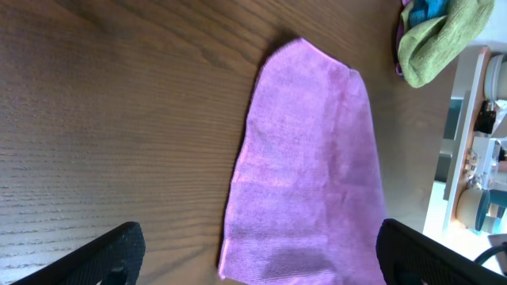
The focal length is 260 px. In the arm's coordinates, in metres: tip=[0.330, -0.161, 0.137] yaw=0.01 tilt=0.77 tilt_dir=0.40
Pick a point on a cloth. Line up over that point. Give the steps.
Cloth: at (305, 213)
Where the gripper would land: (129, 157)
Error right in the image ~ 0.221 m
Error up in the image ~ -0.113 m
Image right, in the arm's axes = (cos(yaw), sin(yaw)) = (cos(0.01), sin(0.01)) = (1.000, 0.010)
Image up, in the arm's axes = (-sin(yaw), cos(yaw)) = (-0.010, 1.000)
Move = error right * image right + error up * image up = 0.221 * (1.000, 0.010) + (-0.113) * (-0.010, 1.000) = (0.222, -0.111) m
New position = tip + move = (0.330, -0.161) + (0.222, -0.111) = (0.552, -0.272) m
Distance to move = sqrt(0.222**2 + (-0.111)**2) = 0.248 m
Already lined up (within 0.02 m)? 0.248 >= 0.02, so no
